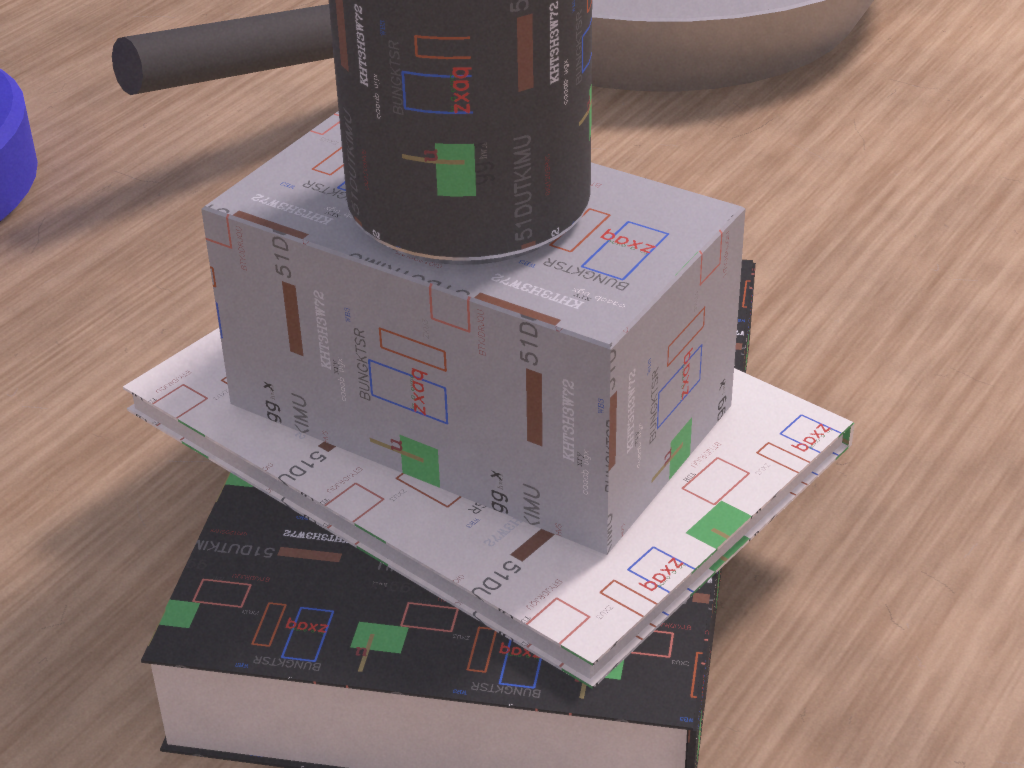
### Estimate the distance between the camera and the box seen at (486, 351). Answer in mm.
451 mm

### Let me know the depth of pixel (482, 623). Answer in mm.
463 mm

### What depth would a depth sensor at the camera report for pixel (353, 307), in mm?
469 mm

